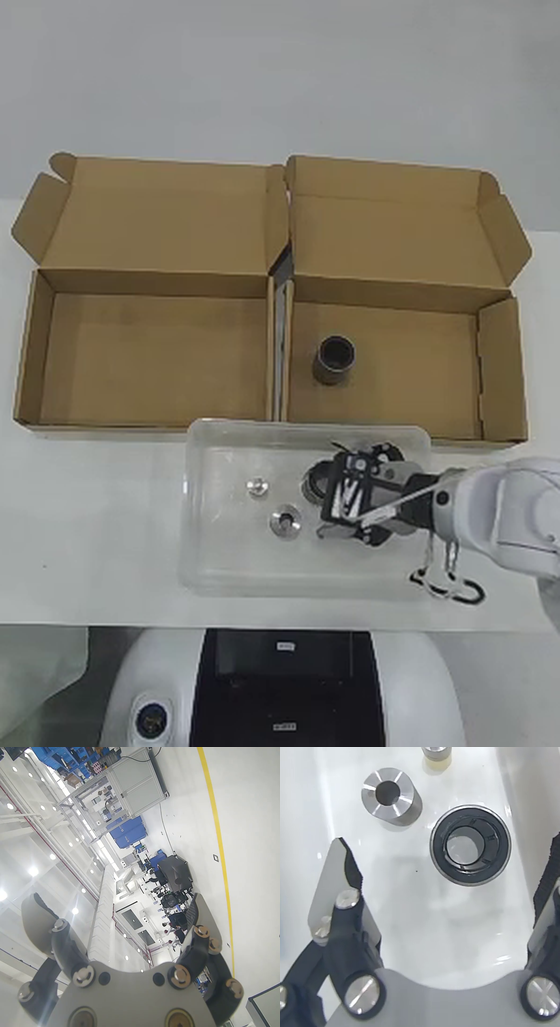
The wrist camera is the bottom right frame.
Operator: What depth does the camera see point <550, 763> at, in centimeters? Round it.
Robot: The depth is 12 cm.
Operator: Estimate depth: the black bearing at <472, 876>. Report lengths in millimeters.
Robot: About 149 mm from the camera.
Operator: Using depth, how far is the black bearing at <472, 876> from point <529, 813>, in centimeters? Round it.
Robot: 8 cm or so.
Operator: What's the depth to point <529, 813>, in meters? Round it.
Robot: I'd estimate 0.18 m.
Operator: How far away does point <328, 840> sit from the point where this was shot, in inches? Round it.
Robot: Maybe 9 in.
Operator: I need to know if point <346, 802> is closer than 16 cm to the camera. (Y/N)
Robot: N.
